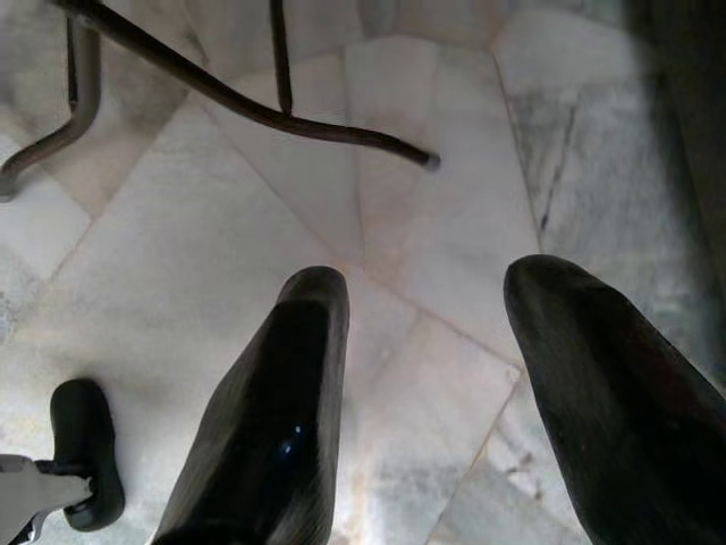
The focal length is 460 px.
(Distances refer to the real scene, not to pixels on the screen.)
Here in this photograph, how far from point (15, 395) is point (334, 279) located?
0.73 meters

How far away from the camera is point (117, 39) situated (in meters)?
0.37

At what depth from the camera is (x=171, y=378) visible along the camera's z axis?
0.63 m

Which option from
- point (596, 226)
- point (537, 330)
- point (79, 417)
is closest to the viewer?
point (537, 330)

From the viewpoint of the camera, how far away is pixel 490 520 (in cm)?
62.1

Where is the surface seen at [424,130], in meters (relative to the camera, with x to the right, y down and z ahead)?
(0.093, -0.211, 0.697)

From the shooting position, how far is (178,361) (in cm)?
63.2

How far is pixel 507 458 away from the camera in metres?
0.63

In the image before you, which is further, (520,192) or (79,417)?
(520,192)

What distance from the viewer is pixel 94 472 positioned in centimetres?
57.8

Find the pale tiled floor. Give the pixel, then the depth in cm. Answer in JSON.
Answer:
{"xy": [374, 170], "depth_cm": 68.1}

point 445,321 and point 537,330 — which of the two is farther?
point 445,321

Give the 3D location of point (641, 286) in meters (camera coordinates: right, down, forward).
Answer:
(0.414, 0.028, 0.679)

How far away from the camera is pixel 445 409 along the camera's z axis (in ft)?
2.09

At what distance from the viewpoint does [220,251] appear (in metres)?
0.66

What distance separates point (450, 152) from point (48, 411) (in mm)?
678

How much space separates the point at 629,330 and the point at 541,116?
2.416 ft

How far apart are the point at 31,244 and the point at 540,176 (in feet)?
2.48
